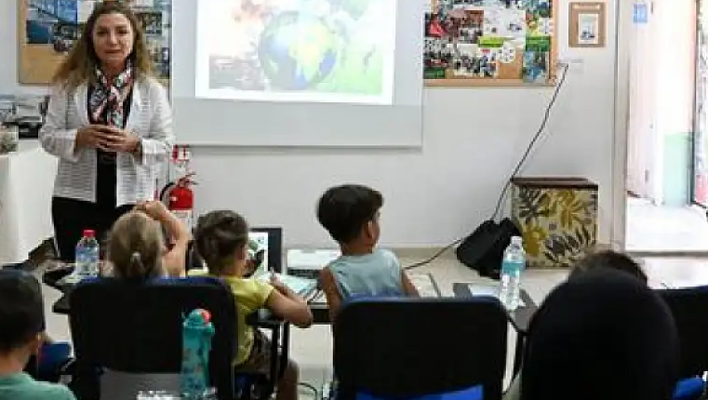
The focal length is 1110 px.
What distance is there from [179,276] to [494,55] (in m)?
4.02

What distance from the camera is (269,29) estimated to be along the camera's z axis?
6.76 metres

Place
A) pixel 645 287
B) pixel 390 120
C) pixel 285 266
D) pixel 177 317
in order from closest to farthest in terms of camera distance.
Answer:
pixel 645 287 → pixel 177 317 → pixel 285 266 → pixel 390 120

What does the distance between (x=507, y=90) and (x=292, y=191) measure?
1.49 m

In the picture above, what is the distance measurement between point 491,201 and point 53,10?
9.70 ft

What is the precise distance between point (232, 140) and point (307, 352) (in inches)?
87.4

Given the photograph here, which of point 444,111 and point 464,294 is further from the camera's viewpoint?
point 444,111

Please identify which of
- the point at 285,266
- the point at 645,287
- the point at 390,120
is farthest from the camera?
the point at 390,120

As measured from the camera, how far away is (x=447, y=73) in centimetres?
687

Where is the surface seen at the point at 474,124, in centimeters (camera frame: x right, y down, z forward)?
(76, -48, 694)

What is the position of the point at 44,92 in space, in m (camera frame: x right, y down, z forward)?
(-1.90, -0.66, 6.81)

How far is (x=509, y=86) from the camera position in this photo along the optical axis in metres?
6.90

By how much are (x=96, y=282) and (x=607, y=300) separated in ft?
6.50

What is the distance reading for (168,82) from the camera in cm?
680

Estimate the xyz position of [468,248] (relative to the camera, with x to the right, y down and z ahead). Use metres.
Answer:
(0.70, 0.29, 6.74)

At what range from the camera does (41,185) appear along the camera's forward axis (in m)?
6.25

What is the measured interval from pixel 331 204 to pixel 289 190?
3.75 metres

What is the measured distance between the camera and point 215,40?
22.2 ft

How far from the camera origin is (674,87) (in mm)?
9016

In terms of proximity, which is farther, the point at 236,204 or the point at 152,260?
the point at 236,204

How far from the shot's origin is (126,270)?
2919 mm

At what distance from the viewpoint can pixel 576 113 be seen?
696 centimetres

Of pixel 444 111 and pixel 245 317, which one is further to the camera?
pixel 444 111
